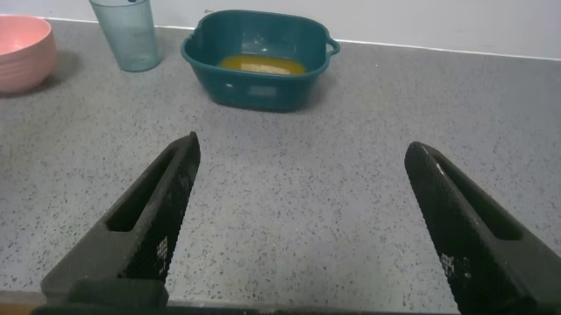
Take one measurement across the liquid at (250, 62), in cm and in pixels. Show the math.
Physical span ~ 14.9 cm
Edges: (222, 60), (304, 68)
Span in pixels = sqrt((304 - 222)**2 + (68 - 60)**2) = 82 px
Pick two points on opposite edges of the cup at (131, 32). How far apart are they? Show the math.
Physical span ~ 7.4 cm
Edges: (106, 38), (153, 28)
Span in pixels = sqrt((153 - 106)**2 + (38 - 28)**2) = 48 px
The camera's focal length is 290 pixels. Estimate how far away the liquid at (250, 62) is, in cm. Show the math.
Depth = focal length * physical span / span in pixels = 290 * 14.9 / 82 = 52.7 cm
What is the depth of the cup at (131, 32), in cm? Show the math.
Depth = focal length * physical span / span in pixels = 290 * 7.4 / 48 = 44.7 cm
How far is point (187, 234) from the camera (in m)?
0.286
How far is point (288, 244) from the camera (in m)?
0.286
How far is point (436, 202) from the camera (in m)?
0.098
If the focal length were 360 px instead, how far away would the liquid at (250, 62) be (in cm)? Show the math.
Depth = focal length * physical span / span in pixels = 360 * 14.9 / 82 = 65.4 cm
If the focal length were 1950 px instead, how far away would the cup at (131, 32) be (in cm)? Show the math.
Depth = focal length * physical span / span in pixels = 1950 * 7.4 / 48 = 300.6 cm
